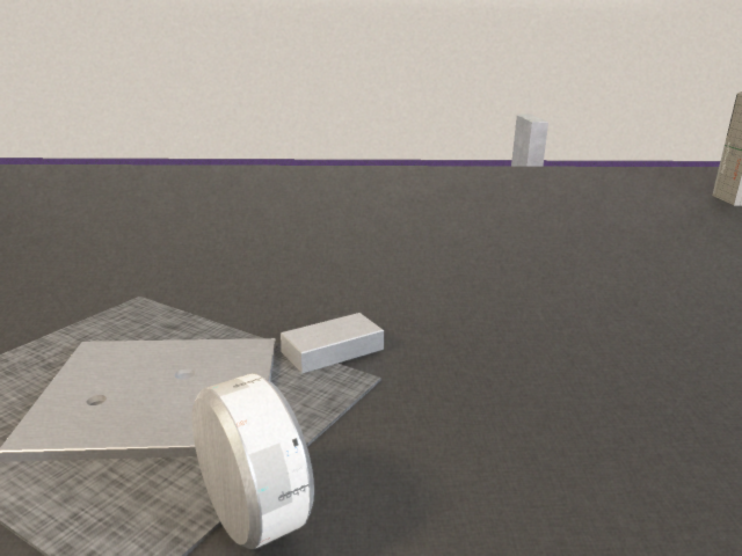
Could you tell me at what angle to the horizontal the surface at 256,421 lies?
approx. 28 deg
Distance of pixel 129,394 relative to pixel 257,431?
approx. 19.1 cm
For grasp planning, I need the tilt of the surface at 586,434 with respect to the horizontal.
approx. 0 deg
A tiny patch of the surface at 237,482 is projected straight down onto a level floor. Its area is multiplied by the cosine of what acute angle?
approx. 89 deg
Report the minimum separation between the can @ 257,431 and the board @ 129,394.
approx. 2.2 cm
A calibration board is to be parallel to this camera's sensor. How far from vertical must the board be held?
approx. 23 deg
